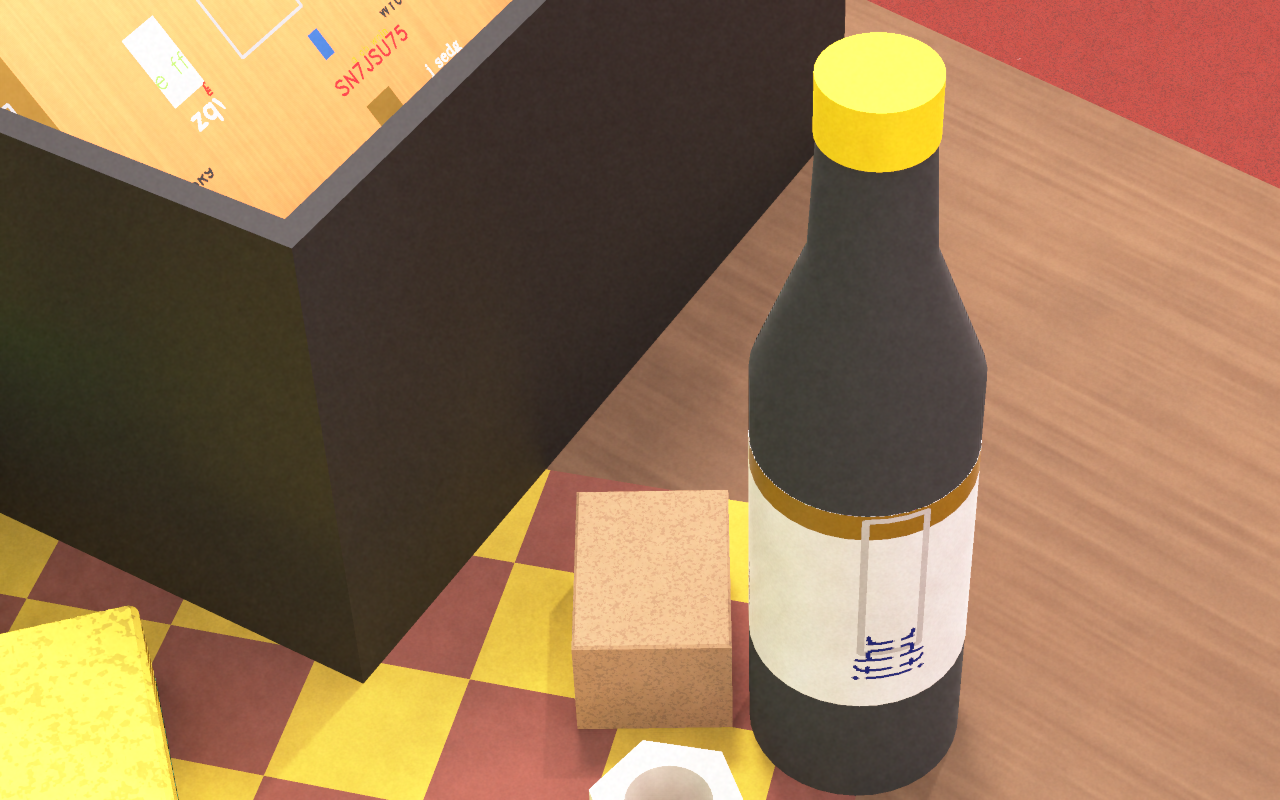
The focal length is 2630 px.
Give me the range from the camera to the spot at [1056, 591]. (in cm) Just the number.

79.0

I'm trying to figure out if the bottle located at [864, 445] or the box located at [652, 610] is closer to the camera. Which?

bottle

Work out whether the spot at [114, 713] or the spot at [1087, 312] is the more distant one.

spot at [1087, 312]

